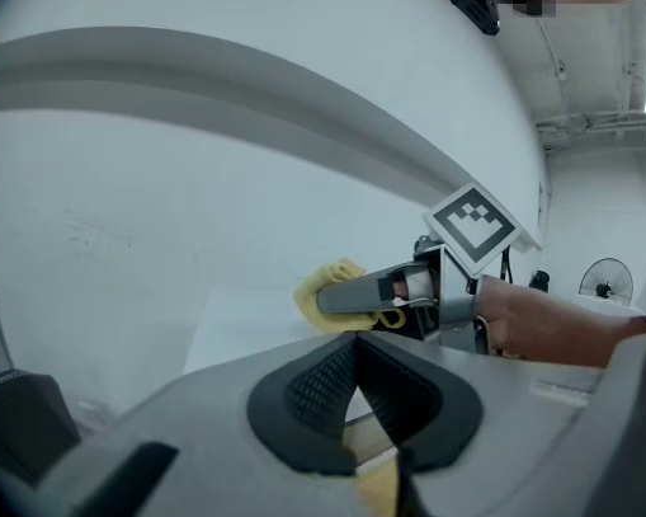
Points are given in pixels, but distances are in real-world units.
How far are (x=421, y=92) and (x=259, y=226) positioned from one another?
673 millimetres

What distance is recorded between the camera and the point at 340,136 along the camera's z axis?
1.814 feet

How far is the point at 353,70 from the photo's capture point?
1.150 feet

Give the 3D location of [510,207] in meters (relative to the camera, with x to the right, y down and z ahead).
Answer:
(1.219, -0.313, 0.868)

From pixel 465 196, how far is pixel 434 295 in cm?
8.9

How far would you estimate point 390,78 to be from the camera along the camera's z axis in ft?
1.279

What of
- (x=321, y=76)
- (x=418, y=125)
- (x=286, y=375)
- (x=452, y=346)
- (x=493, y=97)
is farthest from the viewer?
(x=493, y=97)

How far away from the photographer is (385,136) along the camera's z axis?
0.543m

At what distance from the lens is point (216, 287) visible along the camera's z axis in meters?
0.490

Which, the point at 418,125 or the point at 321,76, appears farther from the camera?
the point at 418,125

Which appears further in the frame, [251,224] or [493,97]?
[493,97]

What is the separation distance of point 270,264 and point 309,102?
18.87 inches

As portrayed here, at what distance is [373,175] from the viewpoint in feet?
2.049

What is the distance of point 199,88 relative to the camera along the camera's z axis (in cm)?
37.1

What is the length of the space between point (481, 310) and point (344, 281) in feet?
0.408

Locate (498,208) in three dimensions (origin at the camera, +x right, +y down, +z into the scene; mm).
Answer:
(144, -39, 116)

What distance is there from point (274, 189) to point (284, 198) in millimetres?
37

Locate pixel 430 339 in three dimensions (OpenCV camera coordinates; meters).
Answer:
(0.091, 0.073, 0.145)

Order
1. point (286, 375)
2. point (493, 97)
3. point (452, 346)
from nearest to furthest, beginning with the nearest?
point (286, 375) → point (452, 346) → point (493, 97)

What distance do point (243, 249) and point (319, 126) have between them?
434mm

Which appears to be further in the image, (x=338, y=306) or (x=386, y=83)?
(x=386, y=83)

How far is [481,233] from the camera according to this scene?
0.381ft

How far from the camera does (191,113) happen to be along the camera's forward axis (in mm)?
384
